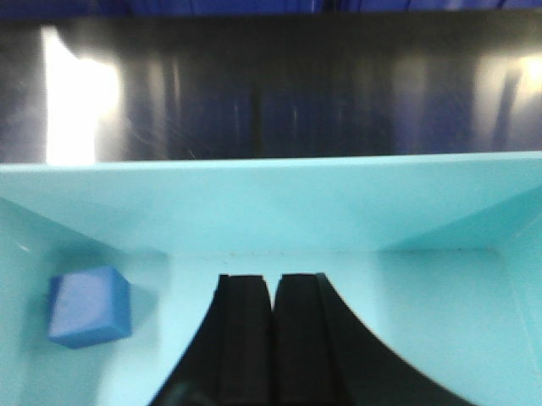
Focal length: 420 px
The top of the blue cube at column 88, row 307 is 1.4 inches above the table.
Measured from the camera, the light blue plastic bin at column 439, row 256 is 11.2 inches away.
